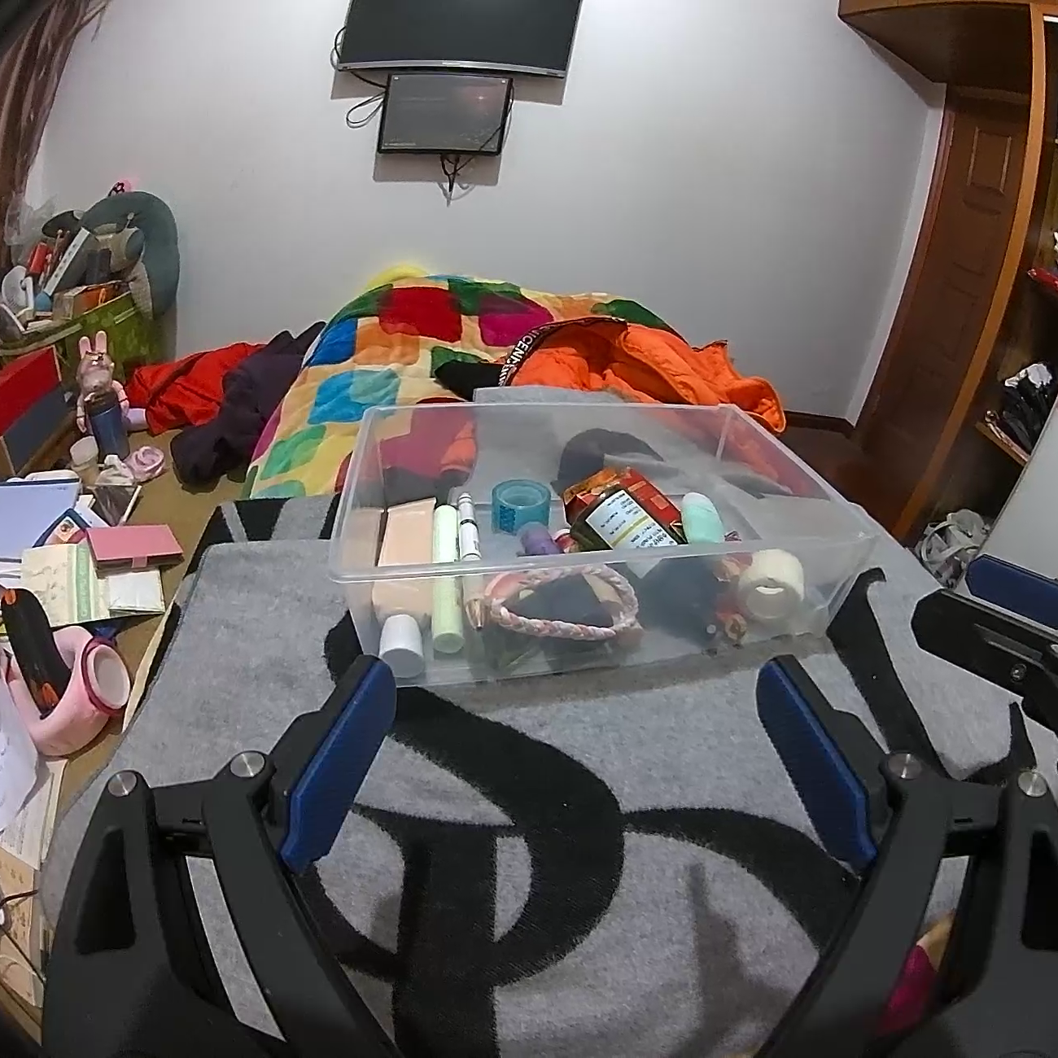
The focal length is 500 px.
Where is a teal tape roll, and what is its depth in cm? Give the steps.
Position in the image: (520, 501)
Edges: (492, 507), (549, 507)
Size in pixels = 549 - 492 = 57 px
Actual size ≈ 3.6 cm
Distance = focal length × actual size / size in pixels = 500 × 3.6 / 57 = 31.6 cm
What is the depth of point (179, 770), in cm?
14.5
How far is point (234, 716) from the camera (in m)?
0.173
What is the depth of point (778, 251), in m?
1.730
